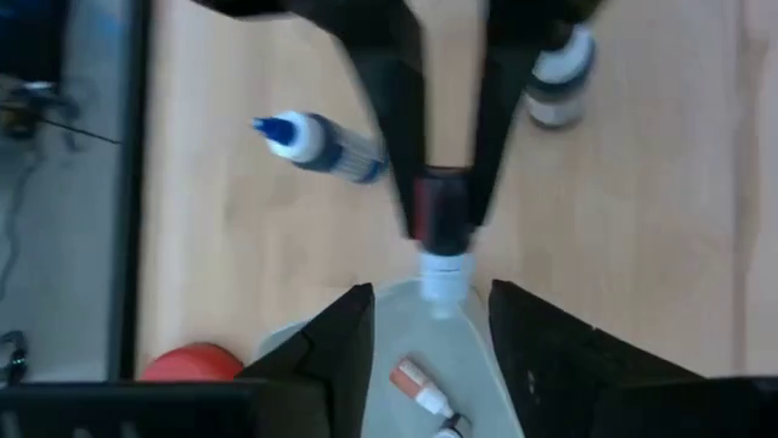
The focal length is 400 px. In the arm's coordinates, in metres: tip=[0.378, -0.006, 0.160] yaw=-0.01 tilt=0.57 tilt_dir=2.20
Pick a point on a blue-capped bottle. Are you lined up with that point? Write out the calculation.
Blue-capped bottle: pixel (306, 140)
Going straight down, the gripper lands at: (432, 291)
Error right in the picture ≈ -0.090 m
Error up in the picture ≈ 0.076 m
Picture right, in the arm's axes = (cos(yaw), sin(yaw)) = (cos(-0.01), sin(-0.01)) = (1.000, -0.010)
Picture up, in the arm's axes = (-sin(yaw), cos(yaw)) = (0.010, 1.000)
Move = error right × picture right + error up × picture up = -0.090 × (1.000, -0.010) + 0.076 × (0.010, 1.000) = (-0.089, 0.077) m
Target = tip + move = (0.378, -0.006) + (-0.089, 0.077) = (0.289, 0.071) m
Distance to move = √((-0.089)² + 0.077²) = 0.118 m
Lined up (within 0.02 m)? 0.118 ≥ 0.02, so no
